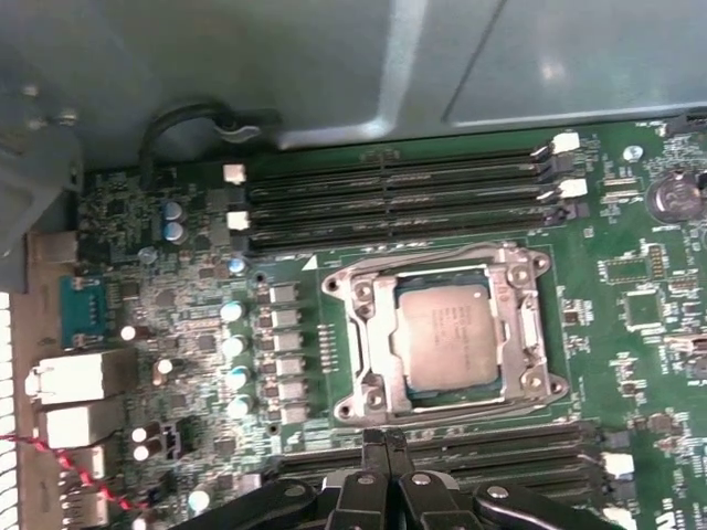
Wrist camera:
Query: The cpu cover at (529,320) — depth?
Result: about 19.1 centimetres
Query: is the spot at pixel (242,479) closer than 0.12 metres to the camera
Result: no
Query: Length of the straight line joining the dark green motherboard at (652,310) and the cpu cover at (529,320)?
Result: about 6.0 centimetres
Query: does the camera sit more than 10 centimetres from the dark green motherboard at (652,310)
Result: yes
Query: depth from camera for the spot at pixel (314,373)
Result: about 19.3 centimetres
